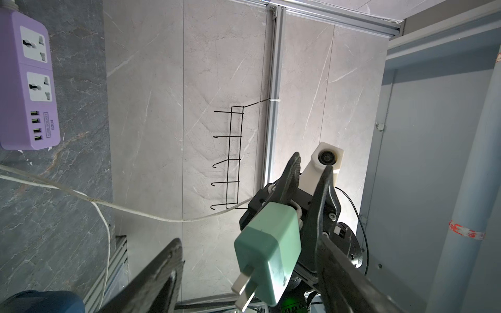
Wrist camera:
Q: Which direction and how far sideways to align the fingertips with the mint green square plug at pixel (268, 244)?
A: Right 0.010 meters
